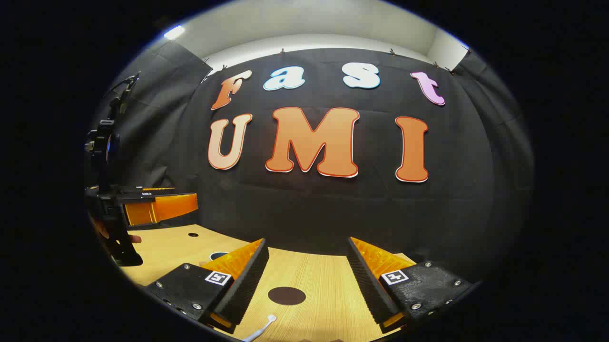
(1) Give me the depth of the spot at [270, 96]. Use a full sentence.
Solution: The image puts the spot at [270, 96] at a depth of 634 millimeters.
(2) Give me the depth of the spot at [213, 95]. Use a full sentence.
Solution: The image puts the spot at [213, 95] at a depth of 741 millimeters.
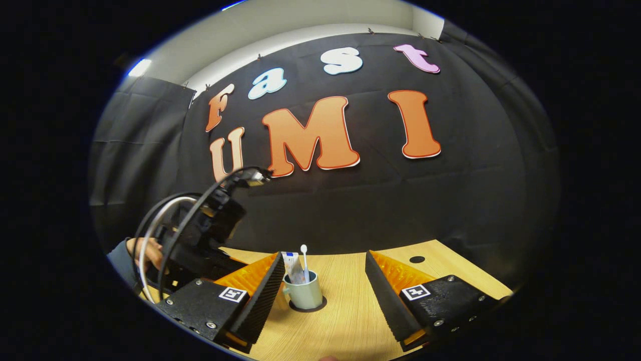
(3) Give me the depth of the coaster at [321, 306]. Use a full sentence.
Solution: The image puts the coaster at [321, 306] at a depth of 261 millimeters.
(4) Give me the depth of the spot at [379, 154]. Use a full sentence.
Solution: The image puts the spot at [379, 154] at a depth of 492 millimeters.
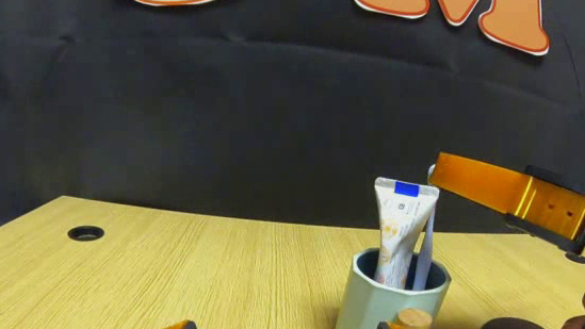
(5) Give me the depth of the wooden desk at [48, 300]. Use a full sentence.
Solution: The image puts the wooden desk at [48, 300] at a depth of 268 millimeters.
(6) Give me the depth of the pale green cup at [370, 317]. Use a full sentence.
Solution: The image puts the pale green cup at [370, 317] at a depth of 230 millimeters.
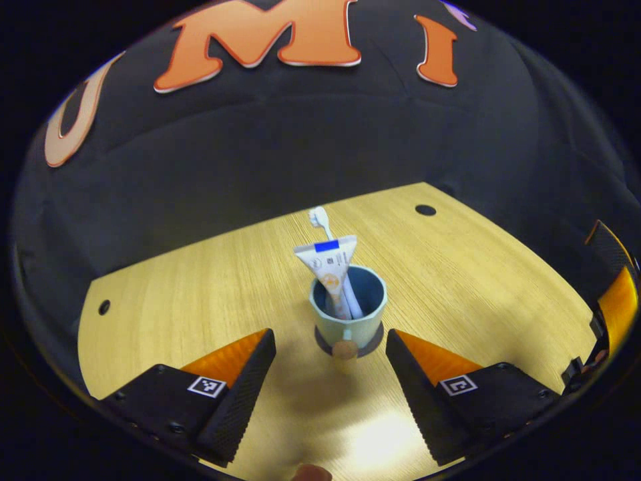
(7) Give me the depth of the wooden desktop at [177, 300]. Use a full sentence.
Solution: The image puts the wooden desktop at [177, 300] at a depth of 312 millimeters.
(8) Give me the depth of the spot at [190, 117]. Use a full sentence.
Solution: The image puts the spot at [190, 117] at a depth of 249 millimeters.
